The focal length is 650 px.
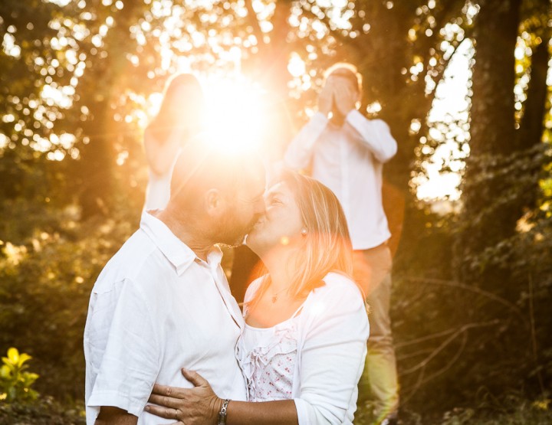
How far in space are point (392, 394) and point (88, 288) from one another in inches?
218

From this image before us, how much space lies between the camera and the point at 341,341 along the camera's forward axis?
2480 mm

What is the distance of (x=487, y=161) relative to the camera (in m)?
6.29

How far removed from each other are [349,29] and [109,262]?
28.9 feet

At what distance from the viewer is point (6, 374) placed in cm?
569

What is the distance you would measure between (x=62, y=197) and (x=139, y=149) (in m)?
3.07

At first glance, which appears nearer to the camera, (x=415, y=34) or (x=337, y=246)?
(x=337, y=246)

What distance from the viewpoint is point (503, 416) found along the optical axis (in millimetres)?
5559

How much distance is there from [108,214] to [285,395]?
1830 cm

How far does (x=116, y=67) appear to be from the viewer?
11.7 metres

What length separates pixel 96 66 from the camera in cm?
1505

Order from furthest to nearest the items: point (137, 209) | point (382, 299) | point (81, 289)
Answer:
point (137, 209)
point (81, 289)
point (382, 299)

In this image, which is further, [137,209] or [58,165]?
[58,165]

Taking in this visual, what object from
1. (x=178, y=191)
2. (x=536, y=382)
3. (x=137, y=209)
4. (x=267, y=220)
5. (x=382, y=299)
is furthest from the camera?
(x=137, y=209)

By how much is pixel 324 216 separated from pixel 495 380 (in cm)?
508

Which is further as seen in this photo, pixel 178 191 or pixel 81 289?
pixel 81 289

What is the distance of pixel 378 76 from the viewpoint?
8.80m

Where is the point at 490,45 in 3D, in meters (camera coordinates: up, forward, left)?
(2.03, 7.86, -2.60)

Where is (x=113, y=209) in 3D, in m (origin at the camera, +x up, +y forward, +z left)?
(0.08, 17.36, 4.36)

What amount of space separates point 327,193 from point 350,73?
2586 millimetres

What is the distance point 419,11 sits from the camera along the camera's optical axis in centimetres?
959

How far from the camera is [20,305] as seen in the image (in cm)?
926

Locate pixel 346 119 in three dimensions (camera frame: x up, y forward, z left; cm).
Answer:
(74, 514, -56)
